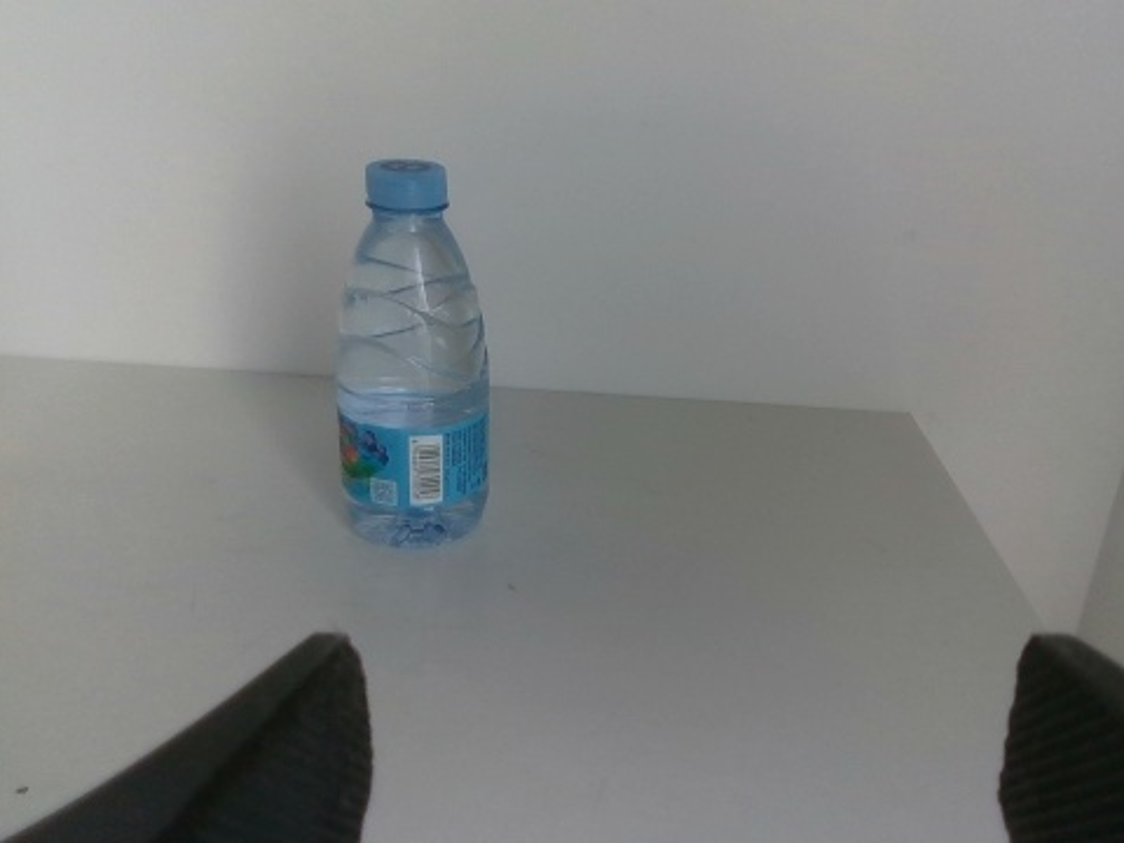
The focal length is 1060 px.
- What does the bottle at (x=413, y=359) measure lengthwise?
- 0.172 metres.
